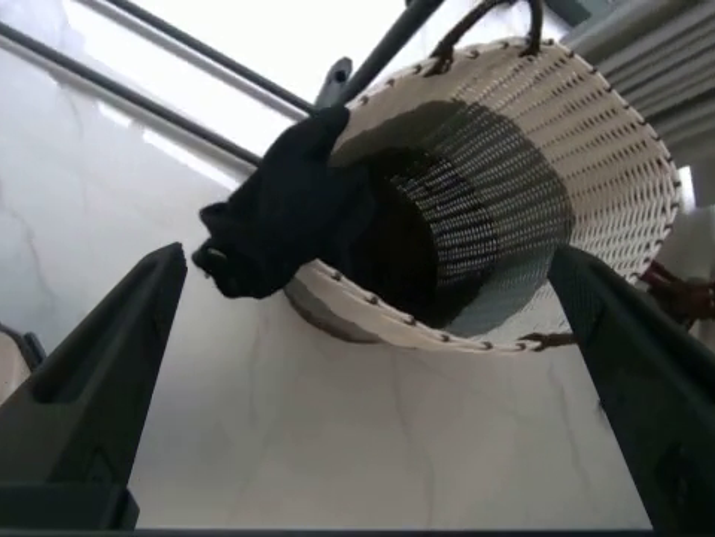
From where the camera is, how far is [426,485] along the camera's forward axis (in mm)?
976

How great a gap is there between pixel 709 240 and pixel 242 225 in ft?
5.04

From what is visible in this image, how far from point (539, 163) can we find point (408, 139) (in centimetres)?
21.1

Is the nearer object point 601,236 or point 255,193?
point 255,193

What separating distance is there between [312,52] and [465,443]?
865mm

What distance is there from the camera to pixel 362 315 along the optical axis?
0.50 metres

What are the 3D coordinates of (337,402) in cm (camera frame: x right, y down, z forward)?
(-4.1, 25.5, 92.3)

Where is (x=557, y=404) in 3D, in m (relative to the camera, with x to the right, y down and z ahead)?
(0.466, 0.319, 1.151)

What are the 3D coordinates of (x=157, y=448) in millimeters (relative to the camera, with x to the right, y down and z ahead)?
(-335, 300, 780)

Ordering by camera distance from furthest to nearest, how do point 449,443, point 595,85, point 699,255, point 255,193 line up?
point 699,255 > point 449,443 > point 595,85 > point 255,193

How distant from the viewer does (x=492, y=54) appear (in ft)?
1.87

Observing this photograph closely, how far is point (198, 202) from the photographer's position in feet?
2.83

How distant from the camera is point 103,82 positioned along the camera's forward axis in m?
0.80

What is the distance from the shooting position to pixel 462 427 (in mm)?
1028

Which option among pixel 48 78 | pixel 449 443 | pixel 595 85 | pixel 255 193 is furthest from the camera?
pixel 449 443

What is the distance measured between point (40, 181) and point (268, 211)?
1.917 feet

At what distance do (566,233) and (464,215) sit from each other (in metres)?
0.20

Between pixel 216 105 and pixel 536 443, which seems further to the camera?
pixel 536 443

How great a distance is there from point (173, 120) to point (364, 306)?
0.58 metres

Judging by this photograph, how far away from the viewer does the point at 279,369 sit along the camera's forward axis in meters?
0.89

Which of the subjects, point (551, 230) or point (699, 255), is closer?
point (551, 230)

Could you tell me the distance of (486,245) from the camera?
36.55 inches

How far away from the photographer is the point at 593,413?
3.878 ft
